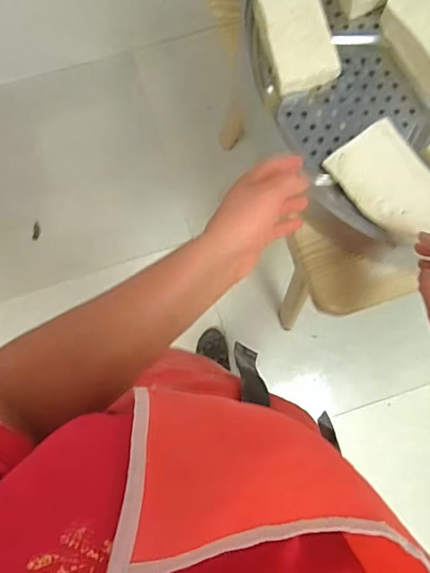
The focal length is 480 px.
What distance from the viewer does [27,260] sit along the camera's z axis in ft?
4.682

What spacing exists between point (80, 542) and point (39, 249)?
1344 millimetres

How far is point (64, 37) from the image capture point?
153.8 centimetres

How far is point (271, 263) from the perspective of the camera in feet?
4.290

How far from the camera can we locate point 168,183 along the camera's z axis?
4.831 ft

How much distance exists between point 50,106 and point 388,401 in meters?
1.268

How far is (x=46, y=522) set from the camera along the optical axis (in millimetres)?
189

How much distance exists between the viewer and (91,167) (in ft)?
4.819

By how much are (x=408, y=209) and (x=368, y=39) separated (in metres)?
0.231

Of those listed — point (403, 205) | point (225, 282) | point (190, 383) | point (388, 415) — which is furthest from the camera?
point (388, 415)

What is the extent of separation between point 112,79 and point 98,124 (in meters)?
0.133

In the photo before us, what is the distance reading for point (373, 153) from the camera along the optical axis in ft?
1.801

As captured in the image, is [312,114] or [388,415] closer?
[312,114]

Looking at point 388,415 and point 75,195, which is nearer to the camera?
point 388,415

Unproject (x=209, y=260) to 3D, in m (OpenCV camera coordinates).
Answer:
(-0.004, -0.020, 0.378)

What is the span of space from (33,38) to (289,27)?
4.048 ft

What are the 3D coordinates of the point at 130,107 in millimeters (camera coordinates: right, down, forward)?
(-245, -523, 1443)

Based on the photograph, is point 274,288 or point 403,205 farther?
point 274,288

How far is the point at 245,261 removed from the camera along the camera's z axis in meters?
0.405

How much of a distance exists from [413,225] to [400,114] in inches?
5.86

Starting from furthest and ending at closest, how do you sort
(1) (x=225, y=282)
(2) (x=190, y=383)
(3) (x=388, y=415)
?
(3) (x=388, y=415), (2) (x=190, y=383), (1) (x=225, y=282)

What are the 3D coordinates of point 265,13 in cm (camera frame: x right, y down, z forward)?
(5.9, -31.4, 56.7)

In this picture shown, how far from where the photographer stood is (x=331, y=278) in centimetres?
65.2
